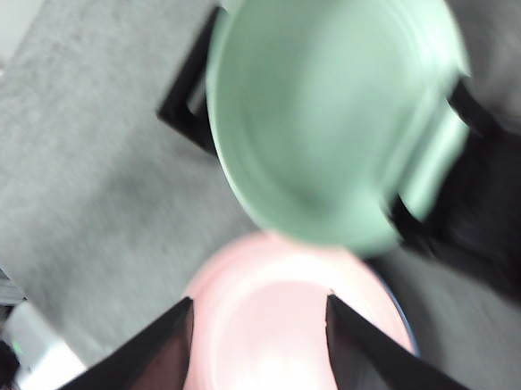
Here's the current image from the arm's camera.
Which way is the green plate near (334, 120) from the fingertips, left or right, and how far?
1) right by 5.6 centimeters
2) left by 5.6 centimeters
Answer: 1) right by 5.6 centimeters
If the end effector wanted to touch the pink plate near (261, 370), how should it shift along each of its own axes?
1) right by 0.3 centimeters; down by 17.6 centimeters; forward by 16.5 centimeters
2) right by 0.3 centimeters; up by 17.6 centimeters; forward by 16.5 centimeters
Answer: 1) right by 0.3 centimeters; down by 17.6 centimeters; forward by 16.5 centimeters
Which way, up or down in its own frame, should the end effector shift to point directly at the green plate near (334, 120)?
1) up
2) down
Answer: 1) up
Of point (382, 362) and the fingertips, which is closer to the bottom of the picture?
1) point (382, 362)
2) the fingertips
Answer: 1) point (382, 362)
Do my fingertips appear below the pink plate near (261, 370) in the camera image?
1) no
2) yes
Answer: 1) no
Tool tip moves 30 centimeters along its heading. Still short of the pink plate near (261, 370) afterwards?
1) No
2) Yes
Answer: 1) No
